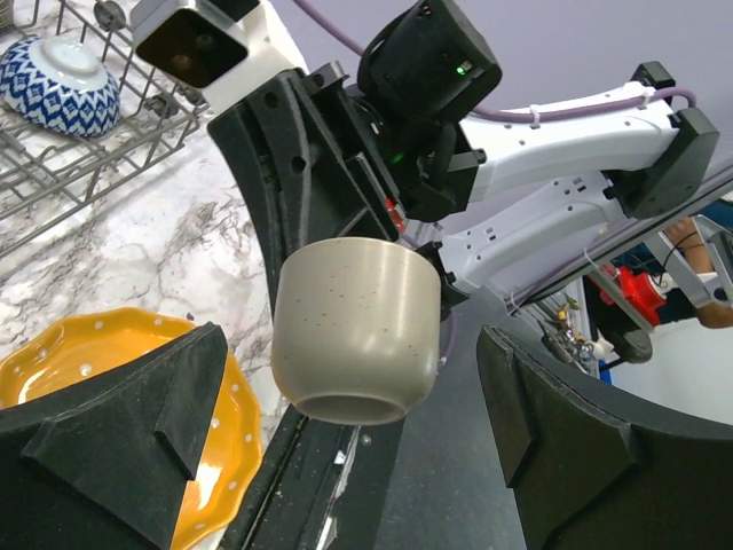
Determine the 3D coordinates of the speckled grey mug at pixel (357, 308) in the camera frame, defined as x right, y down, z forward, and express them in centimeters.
(-0.4, 0.9, 14.8)
